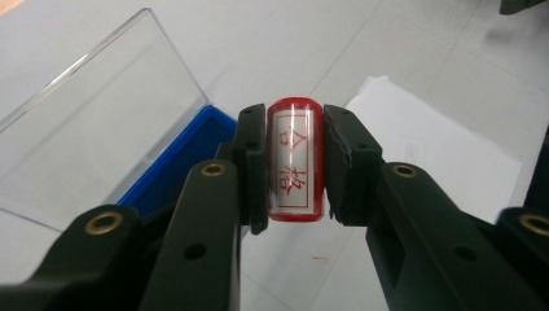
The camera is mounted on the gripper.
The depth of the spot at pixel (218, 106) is 249mm.
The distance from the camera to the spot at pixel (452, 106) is 260mm.
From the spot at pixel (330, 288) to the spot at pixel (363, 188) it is 141mm.
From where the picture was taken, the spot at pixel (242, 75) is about 263mm away.
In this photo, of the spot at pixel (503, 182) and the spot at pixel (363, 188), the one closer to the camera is the spot at pixel (363, 188).
